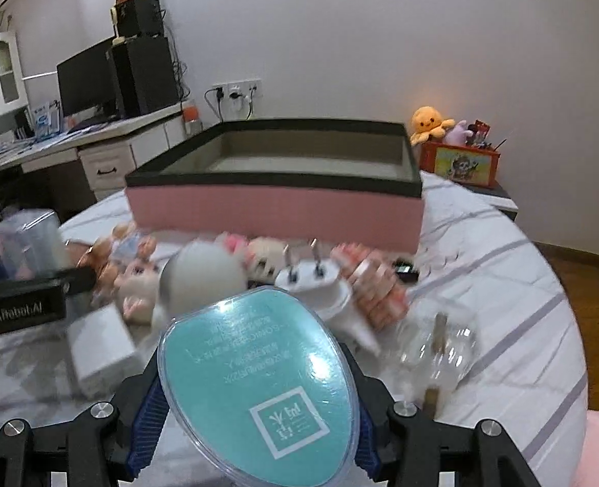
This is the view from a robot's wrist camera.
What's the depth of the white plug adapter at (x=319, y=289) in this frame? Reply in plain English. It's about 12.8 cm away.
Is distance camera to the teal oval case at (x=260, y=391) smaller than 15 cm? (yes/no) Yes.
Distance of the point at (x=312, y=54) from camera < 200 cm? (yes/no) Yes.
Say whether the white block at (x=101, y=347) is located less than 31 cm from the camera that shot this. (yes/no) Yes.
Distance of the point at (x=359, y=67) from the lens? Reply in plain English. 118.5 cm or so.
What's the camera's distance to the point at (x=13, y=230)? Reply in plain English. It's roughly 12.6 cm from the lens.
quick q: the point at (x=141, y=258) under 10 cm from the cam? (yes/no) No.
